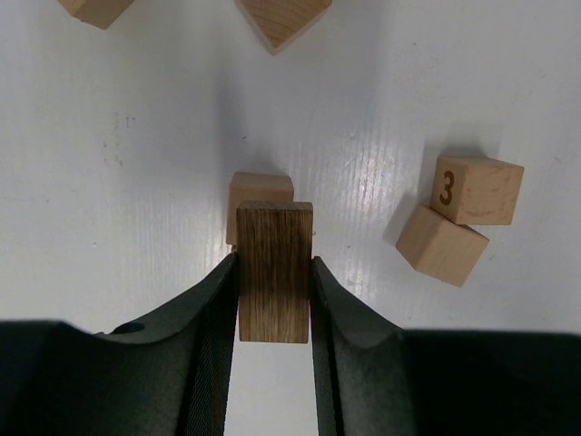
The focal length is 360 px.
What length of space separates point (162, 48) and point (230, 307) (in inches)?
4.94

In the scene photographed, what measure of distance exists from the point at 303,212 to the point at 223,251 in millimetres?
82

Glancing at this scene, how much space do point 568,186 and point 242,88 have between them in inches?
7.57

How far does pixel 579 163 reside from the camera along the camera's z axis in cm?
19.9

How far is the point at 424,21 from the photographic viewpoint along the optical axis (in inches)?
6.69

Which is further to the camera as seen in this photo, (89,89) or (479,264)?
(479,264)

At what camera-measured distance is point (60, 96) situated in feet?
0.560

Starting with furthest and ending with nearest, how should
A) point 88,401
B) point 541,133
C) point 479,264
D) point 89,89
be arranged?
point 479,264
point 541,133
point 89,89
point 88,401

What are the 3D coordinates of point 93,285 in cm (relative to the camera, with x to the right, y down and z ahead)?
(-11.4, 3.8, 20.5)

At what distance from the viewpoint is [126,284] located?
0.675ft

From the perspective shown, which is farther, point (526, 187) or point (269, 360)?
point (269, 360)

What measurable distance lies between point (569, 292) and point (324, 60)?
21.4 cm

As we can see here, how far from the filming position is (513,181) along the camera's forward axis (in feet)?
0.554

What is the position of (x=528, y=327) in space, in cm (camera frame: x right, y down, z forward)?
(16.0, 7.2, 23.5)

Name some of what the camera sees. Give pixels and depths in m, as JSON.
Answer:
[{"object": "wood block", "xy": [274, 271], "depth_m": 0.142}]

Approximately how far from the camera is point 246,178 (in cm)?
17.6

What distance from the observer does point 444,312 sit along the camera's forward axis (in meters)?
0.227

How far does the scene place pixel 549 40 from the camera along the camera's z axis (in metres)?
0.176
